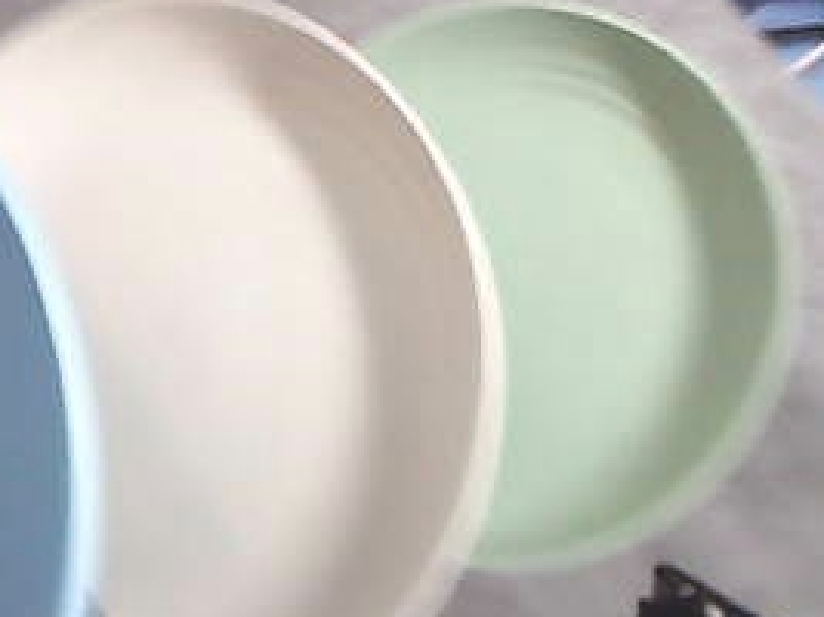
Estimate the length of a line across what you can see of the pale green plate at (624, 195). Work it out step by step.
Real span ≈ 18.4 cm
Edge pixels: (549, 1), (660, 526)
Apparent span = √((660 − 549)² + (526 − 1)²) = 537 px
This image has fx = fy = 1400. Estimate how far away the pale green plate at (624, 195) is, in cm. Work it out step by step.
Depth = focal length × real span ÷ apparent span = 1400 × 18.4 ÷ 537 = 48.0 cm
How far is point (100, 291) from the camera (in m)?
0.402
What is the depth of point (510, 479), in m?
0.490
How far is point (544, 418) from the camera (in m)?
0.493
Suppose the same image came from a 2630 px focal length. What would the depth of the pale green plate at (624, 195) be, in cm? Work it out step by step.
Depth = focal length × real span ÷ apparent span = 2630 × 18.4 ÷ 537 = 90.1 cm
